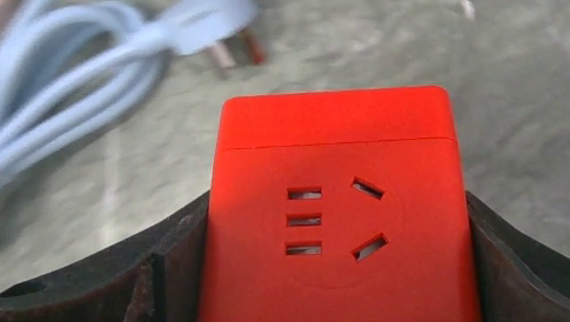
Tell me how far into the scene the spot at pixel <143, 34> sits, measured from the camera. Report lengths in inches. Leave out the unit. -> 8.3
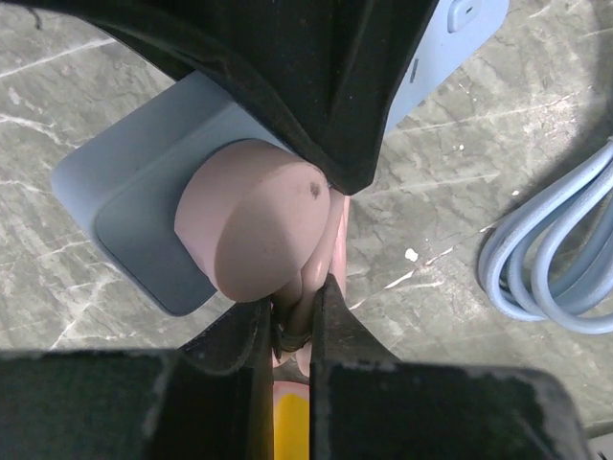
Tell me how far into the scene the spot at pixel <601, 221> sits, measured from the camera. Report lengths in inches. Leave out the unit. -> 7.5
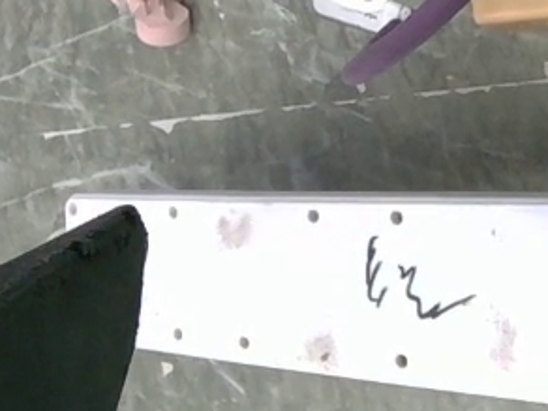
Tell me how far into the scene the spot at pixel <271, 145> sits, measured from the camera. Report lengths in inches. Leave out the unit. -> 22.0
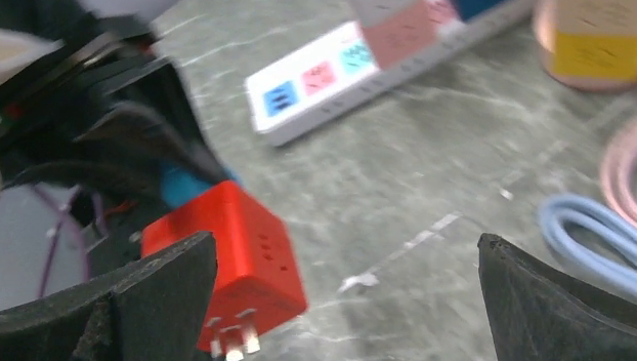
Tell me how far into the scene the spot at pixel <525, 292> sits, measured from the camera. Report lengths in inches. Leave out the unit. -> 3.9
